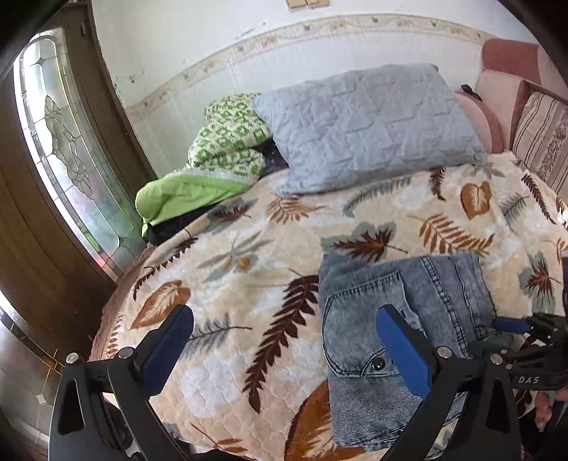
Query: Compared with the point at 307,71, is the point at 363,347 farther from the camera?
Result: no
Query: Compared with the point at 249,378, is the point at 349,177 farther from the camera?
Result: yes
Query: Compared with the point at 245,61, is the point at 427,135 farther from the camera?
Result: no
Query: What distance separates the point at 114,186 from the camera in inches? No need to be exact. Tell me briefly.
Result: Measured from the camera, the point at 114,186 is 31 inches away.
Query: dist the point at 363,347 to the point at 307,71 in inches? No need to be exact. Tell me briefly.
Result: Straight-line distance, the point at 363,347 to the point at 307,71: 38 inches.
